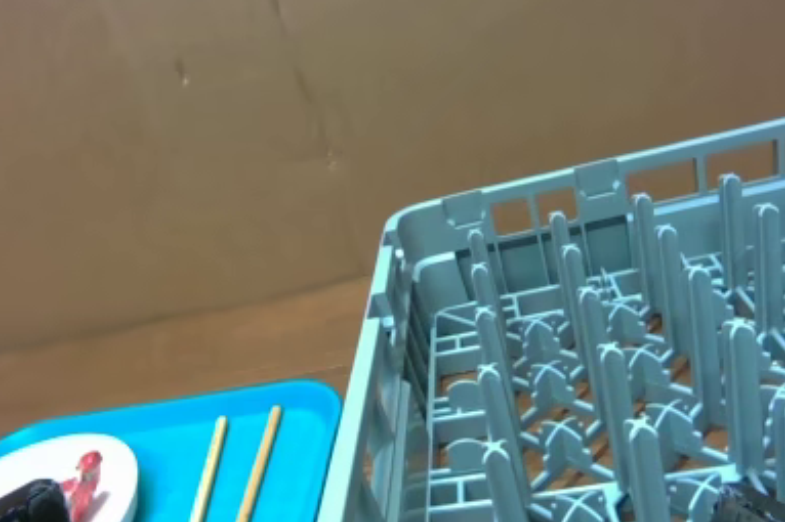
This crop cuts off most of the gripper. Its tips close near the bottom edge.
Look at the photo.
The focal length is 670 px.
The z-distance from the camera to the chopstick @ column 220, row 428 is 0.460 m.
Relative to the jaws, the side-to-side position of the chopstick @ column 220, row 428 is 0.117 m to the left.
